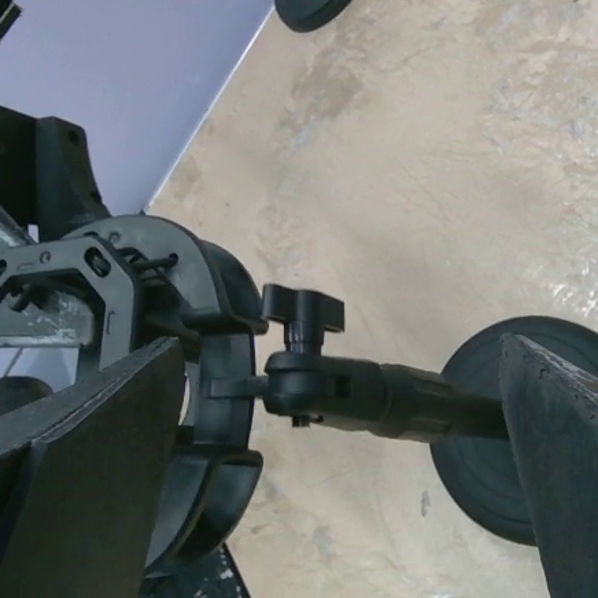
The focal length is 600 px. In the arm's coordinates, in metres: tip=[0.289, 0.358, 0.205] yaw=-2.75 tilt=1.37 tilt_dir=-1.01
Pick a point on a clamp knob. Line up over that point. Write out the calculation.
Clamp knob: pixel (301, 323)
Going straight down, the gripper lands at: (594, 481)
Gap right in the image ≈ -0.022 m
Gap up in the image ≈ 0.025 m
Image right, in the arm's axes = (cos(yaw), sin(yaw)) = (cos(-2.75), sin(-2.75)) = (-0.924, -0.382)
Image up, in the arm's axes = (-sin(yaw), cos(yaw)) = (0.382, -0.924)
Move = gap right * image right + gap up * image up = -0.022 * (-0.924, -0.382) + 0.025 * (0.382, -0.924) = (0.030, -0.015) m
Goal = tip + move = (0.289, 0.358) + (0.030, -0.015) = (0.319, 0.343) m
Length of the move = sqrt(0.030^2 + (-0.015)^2) = 0.034 m
Already lined up (within 0.02 m)? 0.034 >= 0.02, so no
